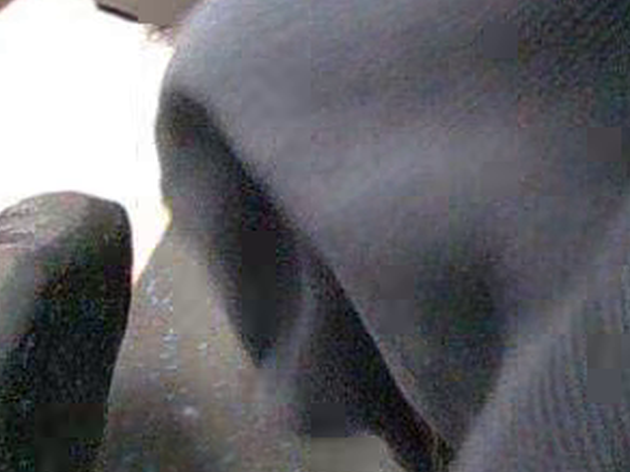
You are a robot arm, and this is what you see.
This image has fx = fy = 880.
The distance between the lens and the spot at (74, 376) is 7.9 cm.
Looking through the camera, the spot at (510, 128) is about 7.0 cm away.
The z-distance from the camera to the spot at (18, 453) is 6.9 cm.
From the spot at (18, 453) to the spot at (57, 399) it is 0.8 cm.
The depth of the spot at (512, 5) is 7.0 cm.
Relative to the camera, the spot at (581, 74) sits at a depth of 6.8 cm.
